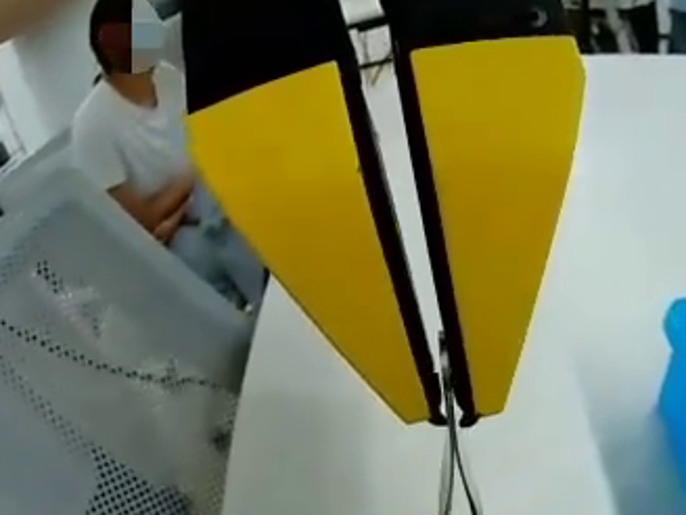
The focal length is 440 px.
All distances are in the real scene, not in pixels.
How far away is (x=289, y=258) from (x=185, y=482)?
0.214 metres

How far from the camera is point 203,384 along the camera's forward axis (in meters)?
0.242

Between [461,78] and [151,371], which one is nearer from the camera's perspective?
[461,78]

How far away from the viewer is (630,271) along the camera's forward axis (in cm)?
20.6

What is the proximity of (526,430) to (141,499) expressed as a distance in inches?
7.83

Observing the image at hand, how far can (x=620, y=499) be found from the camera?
4.73 inches

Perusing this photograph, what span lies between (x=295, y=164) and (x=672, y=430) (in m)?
0.167

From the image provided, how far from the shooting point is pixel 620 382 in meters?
0.158

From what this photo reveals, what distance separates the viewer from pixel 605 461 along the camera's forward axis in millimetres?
134

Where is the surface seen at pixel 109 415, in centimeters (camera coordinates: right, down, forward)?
(-12.8, 7.5, 20.0)

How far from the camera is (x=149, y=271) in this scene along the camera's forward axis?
0.239 metres

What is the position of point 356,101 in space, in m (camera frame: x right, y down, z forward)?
(0.001, -0.020, 0.055)

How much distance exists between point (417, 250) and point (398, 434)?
13.2 centimetres

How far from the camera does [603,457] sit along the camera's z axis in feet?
0.446

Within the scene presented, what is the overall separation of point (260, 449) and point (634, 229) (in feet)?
0.825

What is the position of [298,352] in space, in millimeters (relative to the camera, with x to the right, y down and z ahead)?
(-26, 51, 240)

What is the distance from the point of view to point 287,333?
0.836 feet

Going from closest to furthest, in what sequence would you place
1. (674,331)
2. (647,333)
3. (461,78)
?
(461,78) < (674,331) < (647,333)

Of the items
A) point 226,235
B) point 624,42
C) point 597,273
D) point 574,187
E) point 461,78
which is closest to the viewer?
point 461,78

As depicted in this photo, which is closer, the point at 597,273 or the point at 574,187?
the point at 597,273

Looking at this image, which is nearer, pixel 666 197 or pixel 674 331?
pixel 674 331

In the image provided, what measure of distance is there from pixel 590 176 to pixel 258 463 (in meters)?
0.295

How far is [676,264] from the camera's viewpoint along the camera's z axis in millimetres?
198
